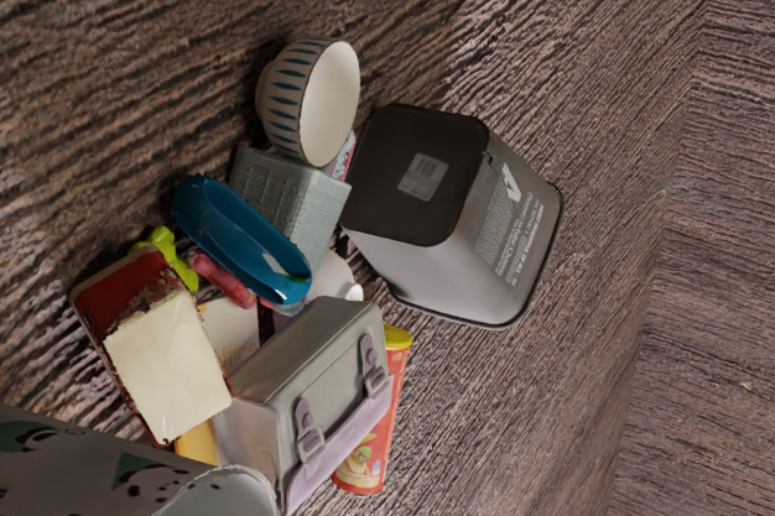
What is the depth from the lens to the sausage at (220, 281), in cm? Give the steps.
Edges: (190, 254), (256, 307)
Actual size across the view: about 7.6 cm
Size in pixels = sqrt((256 - 190)^2 + (307 - 254)^2) = 85 px
Focal length: about 1140 px
Distance from the camera = focal length * actual size / size in pixels = 1140 * 7.6 / 85 = 101.9 cm
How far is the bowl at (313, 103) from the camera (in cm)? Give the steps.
Edges: (320, 37), (320, 168)
Actual size across the view: about 12.0 cm
Size in pixels = 168 - 37 = 131 px
Distance from the camera = focal length * actual size / size in pixels = 1140 * 12.0 / 131 = 104.4 cm
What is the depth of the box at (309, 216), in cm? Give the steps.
Edges: (351, 129), (357, 300)
Actual size across the view: about 17.0 cm
Size in pixels = sqrt((357 - 351)^2 + (300 - 129)^2) = 171 px
Distance from the camera = focal length * actual size / size in pixels = 1140 * 17.0 / 171 = 113.3 cm
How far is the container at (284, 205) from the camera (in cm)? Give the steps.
Edges: (228, 176), (340, 216)
Actual size across the view: about 11.0 cm
Size in pixels = sqrt((340 - 228)^2 + (216 - 176)^2) = 119 px
Distance from the camera = focal length * actual size / size in pixels = 1140 * 11.0 / 119 = 105.4 cm
